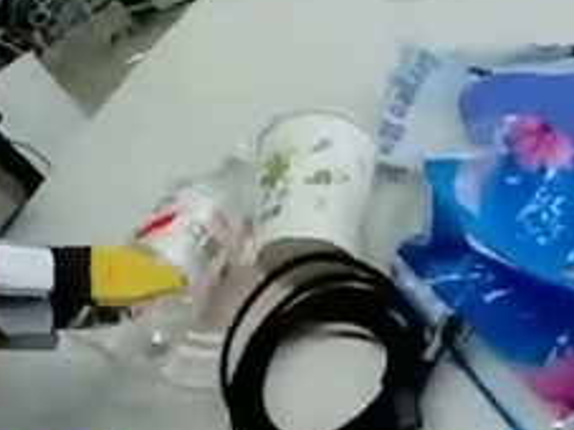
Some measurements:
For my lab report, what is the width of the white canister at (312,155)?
Around 5.7 centimeters, I'd say.
